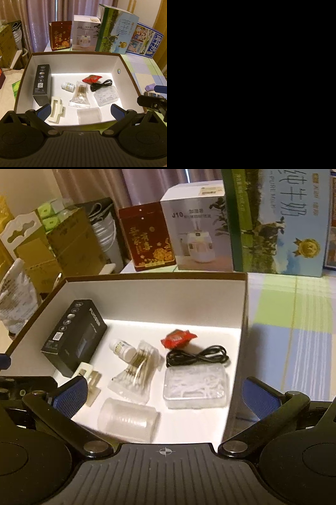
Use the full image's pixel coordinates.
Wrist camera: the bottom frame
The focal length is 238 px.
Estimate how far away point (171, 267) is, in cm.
57.3
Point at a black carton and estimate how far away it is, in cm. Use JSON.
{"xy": [75, 336], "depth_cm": 38.4}
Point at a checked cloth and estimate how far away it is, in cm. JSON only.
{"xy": [324, 324], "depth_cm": 34.8}
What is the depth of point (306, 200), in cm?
32.8
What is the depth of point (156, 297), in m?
0.392
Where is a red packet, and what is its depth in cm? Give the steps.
Position in the image: (177, 338)
Endpoints: (165, 348), (188, 330)
Span in pixels = √((188 - 165)² + (348 - 330)²) = 29 px
True span ≈ 4.4 cm
Distance = focal length · true span / span in pixels = 238 · 4.4 / 29 = 36.1 cm
